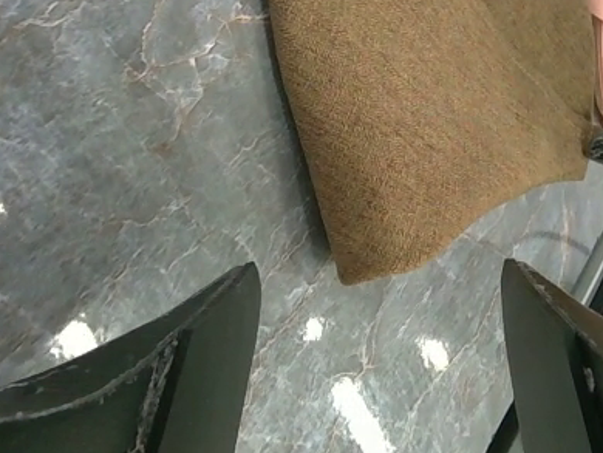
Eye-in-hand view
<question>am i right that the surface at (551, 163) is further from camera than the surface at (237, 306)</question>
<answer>Yes</answer>
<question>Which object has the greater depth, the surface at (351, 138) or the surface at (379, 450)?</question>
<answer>The surface at (379, 450)</answer>
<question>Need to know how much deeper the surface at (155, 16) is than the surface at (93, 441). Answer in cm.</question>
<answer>9.6 cm</answer>
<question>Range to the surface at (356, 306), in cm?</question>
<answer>23.4 cm</answer>
